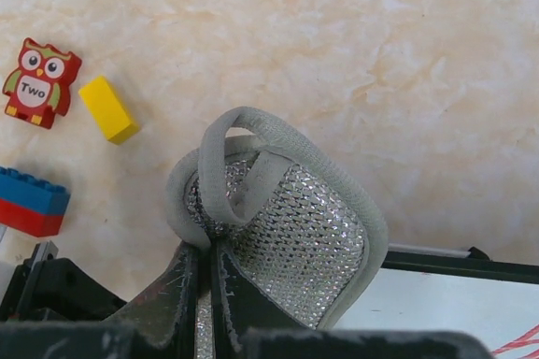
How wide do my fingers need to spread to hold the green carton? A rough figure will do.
The camera can't see the green carton from here.
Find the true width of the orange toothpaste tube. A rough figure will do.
I don't see the orange toothpaste tube anywhere in the frame.
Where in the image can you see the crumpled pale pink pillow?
The camera can't see the crumpled pale pink pillow from here.
